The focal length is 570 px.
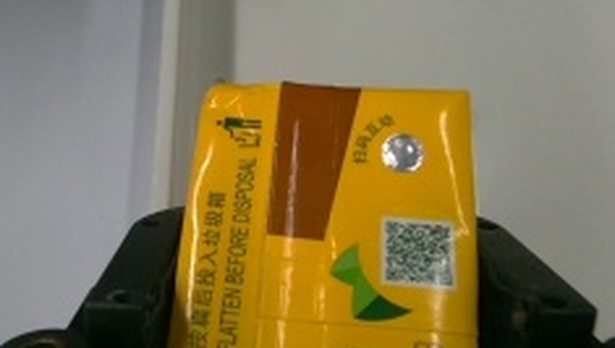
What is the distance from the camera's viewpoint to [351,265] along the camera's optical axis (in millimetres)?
68

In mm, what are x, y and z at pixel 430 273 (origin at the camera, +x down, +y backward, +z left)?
(12, -69, -14)

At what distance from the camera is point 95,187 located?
0.193 m

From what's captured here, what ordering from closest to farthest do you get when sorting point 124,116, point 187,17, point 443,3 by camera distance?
point 187,17
point 124,116
point 443,3

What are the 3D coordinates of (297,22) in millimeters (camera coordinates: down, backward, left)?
(-58, -223, 5)

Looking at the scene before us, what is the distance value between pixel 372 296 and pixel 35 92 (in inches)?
7.18

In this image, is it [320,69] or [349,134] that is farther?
[320,69]

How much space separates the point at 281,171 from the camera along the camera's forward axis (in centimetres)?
7.2

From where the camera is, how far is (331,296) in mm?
67

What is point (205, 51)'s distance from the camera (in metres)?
0.202

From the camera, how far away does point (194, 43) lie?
19.3 centimetres

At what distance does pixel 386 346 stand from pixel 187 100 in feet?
0.421

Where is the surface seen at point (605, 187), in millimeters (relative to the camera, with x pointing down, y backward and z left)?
(5, -204, -102)

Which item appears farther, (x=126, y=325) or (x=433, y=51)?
(x=433, y=51)

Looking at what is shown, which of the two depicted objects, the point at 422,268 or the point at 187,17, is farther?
the point at 187,17

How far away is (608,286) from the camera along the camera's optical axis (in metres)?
0.190

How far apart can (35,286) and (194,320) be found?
0.454 feet

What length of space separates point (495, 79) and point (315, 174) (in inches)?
6.48

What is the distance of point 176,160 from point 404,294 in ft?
0.355

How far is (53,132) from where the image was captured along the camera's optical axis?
0.200m

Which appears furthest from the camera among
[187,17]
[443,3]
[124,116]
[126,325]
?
[443,3]

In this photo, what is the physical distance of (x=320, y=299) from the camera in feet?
0.219

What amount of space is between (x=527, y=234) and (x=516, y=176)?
21 mm
